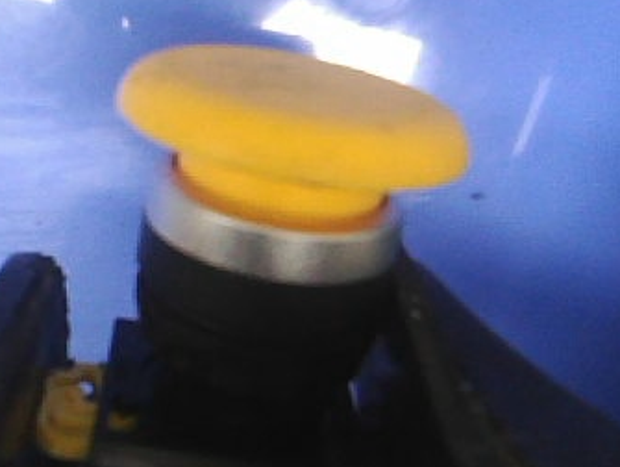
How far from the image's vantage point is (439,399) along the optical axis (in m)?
0.09

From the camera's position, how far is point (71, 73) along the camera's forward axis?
151 millimetres

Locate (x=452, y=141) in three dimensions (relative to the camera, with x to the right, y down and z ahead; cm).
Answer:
(1.8, -1.2, 11.6)

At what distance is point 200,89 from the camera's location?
107 millimetres

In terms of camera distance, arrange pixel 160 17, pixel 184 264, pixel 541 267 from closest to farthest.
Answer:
pixel 184 264 < pixel 160 17 < pixel 541 267

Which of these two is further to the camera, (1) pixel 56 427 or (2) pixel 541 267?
(2) pixel 541 267

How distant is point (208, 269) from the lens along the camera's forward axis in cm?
10.2

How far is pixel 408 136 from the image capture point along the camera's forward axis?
0.353 ft

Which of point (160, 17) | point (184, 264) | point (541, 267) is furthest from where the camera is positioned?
point (541, 267)

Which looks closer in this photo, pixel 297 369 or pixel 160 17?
pixel 297 369

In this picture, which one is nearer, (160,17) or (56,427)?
(56,427)

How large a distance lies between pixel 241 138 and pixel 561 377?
10.0 centimetres

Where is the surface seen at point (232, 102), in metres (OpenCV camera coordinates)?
(-0.009, -0.015, 0.104)

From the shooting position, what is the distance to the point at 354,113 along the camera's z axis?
10.9 centimetres

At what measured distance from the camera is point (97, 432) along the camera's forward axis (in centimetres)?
10.4

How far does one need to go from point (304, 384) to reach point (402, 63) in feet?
0.23

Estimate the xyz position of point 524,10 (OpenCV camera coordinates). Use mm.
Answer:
(37, -38, 158)

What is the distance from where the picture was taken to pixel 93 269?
161 mm

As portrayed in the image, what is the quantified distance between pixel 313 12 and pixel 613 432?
9.0 centimetres

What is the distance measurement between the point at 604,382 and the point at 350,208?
91 millimetres

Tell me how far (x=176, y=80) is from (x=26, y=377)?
1.51 inches

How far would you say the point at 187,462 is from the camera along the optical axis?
104 millimetres

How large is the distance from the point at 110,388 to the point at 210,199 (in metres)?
0.03
